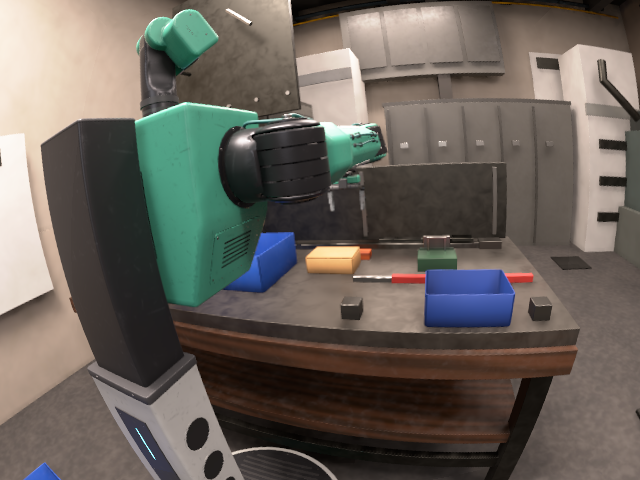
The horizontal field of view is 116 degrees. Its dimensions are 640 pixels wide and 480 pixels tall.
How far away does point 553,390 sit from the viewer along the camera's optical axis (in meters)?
1.284

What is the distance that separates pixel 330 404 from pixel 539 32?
521.0cm

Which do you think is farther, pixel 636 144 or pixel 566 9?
pixel 566 9

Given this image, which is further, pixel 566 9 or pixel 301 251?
pixel 566 9

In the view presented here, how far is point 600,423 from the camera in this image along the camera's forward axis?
0.942m

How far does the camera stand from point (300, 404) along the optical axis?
1.043m

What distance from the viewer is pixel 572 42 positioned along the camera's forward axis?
295.3 cm

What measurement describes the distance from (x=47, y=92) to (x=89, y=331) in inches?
94.57

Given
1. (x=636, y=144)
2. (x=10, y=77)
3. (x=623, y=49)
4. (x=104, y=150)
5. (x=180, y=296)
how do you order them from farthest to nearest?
(x=623, y=49) → (x=636, y=144) → (x=10, y=77) → (x=180, y=296) → (x=104, y=150)

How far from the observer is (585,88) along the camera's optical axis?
251.6 cm

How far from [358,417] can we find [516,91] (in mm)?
4568

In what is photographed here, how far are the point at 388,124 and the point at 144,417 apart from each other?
3902mm

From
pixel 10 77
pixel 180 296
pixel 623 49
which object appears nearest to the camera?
pixel 180 296

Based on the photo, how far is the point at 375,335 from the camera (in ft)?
2.435

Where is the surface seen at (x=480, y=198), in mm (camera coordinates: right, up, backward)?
(727, 188, -1301)

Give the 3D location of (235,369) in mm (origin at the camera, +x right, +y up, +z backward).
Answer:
(-370, -567, -1275)

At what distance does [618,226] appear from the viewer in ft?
8.992

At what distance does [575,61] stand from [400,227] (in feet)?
12.063

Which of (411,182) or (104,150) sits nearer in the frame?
(104,150)

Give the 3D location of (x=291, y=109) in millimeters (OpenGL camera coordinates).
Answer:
(-158, 725, -1655)

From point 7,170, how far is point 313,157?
7.214 feet

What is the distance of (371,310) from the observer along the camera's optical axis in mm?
841

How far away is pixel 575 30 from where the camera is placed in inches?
112.76
